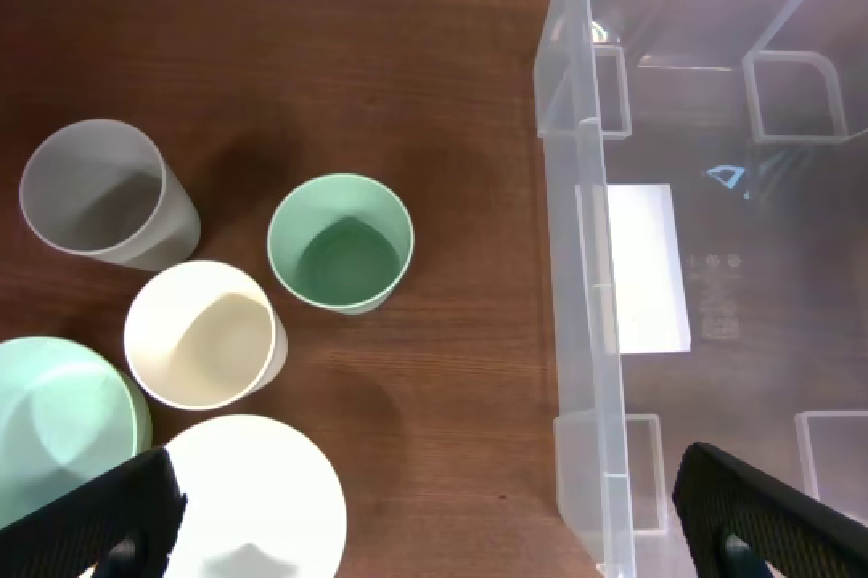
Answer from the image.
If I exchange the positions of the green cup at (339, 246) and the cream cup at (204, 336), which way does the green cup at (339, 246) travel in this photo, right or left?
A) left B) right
A) left
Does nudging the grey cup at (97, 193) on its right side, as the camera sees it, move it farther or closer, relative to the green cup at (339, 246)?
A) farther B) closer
A) farther
